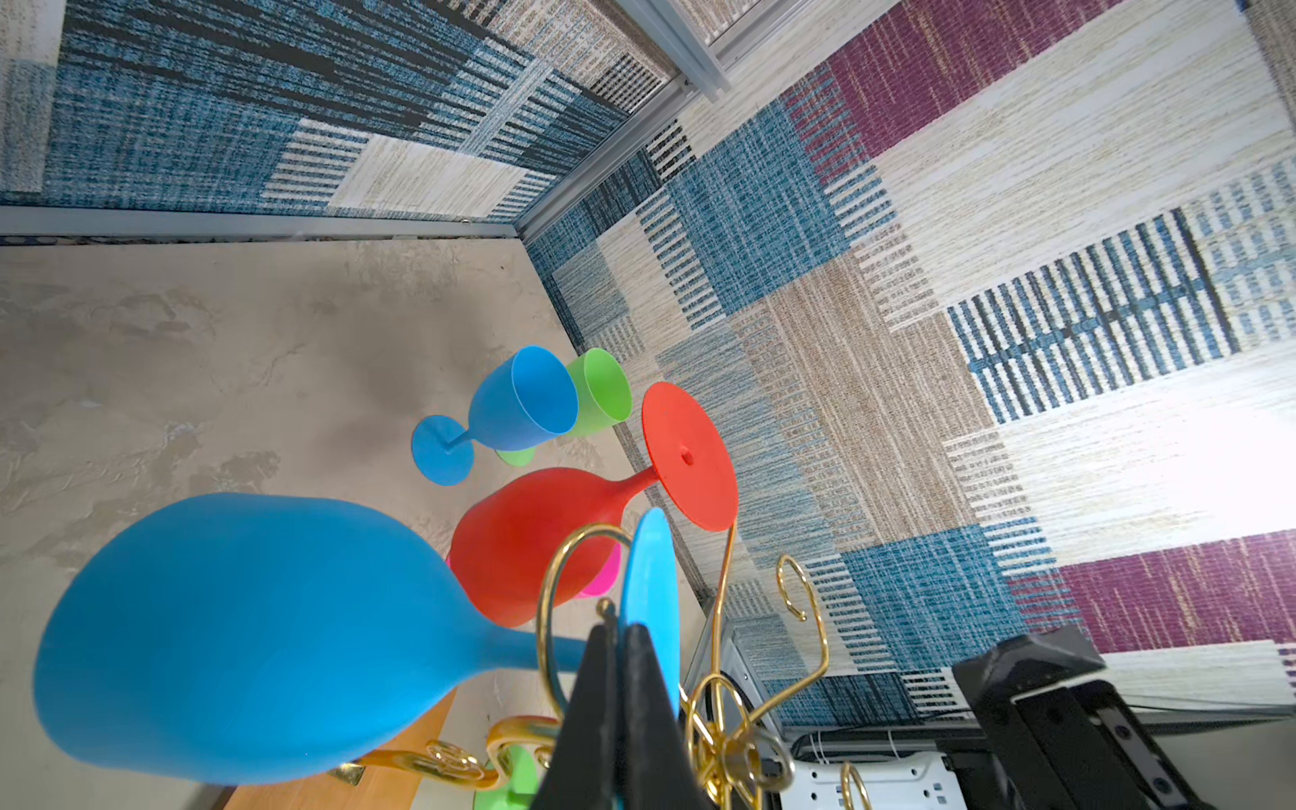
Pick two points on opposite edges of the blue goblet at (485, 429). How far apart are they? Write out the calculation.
Real span ~ 18.6 cm
Edge pixels: (422, 472), (569, 374)
Span in the image = sqrt((569 - 422)**2 + (472 - 374)**2) = 177 px
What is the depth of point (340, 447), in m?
0.421
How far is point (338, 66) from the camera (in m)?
0.370
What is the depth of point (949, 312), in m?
0.582
